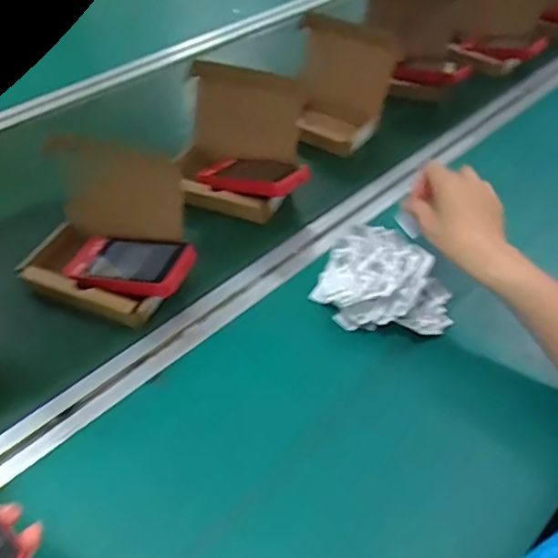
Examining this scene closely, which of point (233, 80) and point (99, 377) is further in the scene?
point (233, 80)

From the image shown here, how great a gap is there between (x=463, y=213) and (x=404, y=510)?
27.1cm

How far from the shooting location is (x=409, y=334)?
0.523m

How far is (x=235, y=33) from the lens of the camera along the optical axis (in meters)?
0.848

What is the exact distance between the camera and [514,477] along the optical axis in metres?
0.486

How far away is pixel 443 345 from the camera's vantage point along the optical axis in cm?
53.1

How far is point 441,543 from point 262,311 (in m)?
0.266

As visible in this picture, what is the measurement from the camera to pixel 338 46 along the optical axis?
797mm

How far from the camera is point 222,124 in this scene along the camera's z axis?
700 millimetres

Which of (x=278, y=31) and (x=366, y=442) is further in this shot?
(x=278, y=31)

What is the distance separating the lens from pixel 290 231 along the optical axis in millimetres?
673

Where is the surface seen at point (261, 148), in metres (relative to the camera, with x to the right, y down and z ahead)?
(-0.022, -0.162, 0.708)

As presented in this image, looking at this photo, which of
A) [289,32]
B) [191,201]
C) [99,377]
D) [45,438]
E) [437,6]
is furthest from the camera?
[437,6]

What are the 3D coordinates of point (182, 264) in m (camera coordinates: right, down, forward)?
(-0.092, -0.014, 0.546)

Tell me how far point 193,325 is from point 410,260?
215mm

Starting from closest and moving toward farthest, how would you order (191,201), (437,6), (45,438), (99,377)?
(45,438) → (99,377) → (191,201) → (437,6)

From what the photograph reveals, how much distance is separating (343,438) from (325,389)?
0.048 m

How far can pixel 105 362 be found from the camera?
1.715 feet

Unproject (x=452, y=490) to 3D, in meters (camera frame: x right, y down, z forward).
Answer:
(0.154, 0.188, 0.506)

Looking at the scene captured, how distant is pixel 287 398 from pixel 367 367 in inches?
3.37

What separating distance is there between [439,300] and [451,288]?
17 millimetres

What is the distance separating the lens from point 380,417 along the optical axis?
1.765 ft

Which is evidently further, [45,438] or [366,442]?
[366,442]
